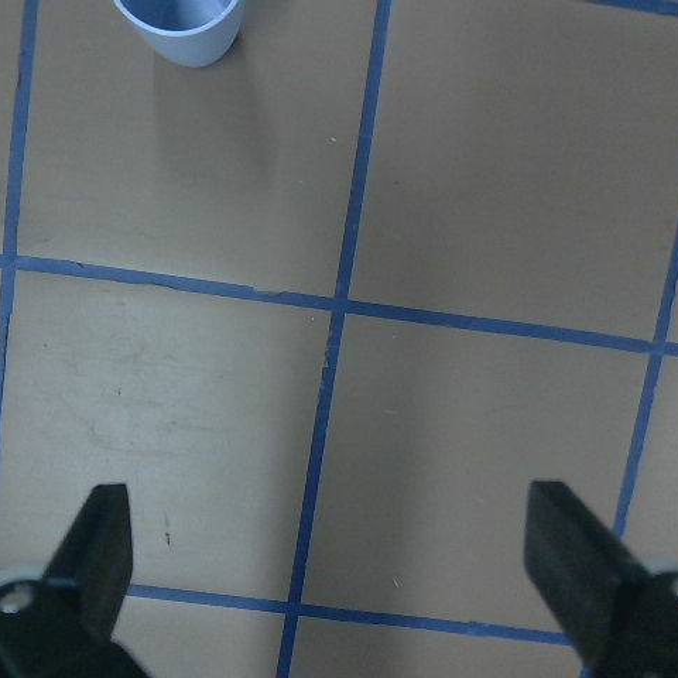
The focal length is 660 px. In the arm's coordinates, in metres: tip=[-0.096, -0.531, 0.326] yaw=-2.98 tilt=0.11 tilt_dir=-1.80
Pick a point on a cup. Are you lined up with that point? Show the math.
Cup: pixel (191, 34)
Going straight down, the gripper lands at: (287, 342)
Gap right in the picture ~ -0.054 m
Gap up in the picture ~ 0.183 m
Picture right, in the arm's axes = (cos(yaw), sin(yaw)) = (cos(-2.98), sin(-2.98)) = (-0.987, -0.161)
Picture up, in the arm's axes = (-sin(yaw), cos(yaw)) = (0.161, -0.987)
Move = gap right * picture right + gap up * picture up = -0.054 * (-0.987, -0.161) + 0.183 * (0.161, -0.987) = (0.083, -0.172) m
New position = tip + move = (-0.096, -0.531) + (0.083, -0.172) = (-0.013, -0.703) m
Length of the move = sqrt(0.083**2 + (-0.172)**2) = 0.191 m
Lined up (within 0.02 m)? 0.191 >= 0.02, so no
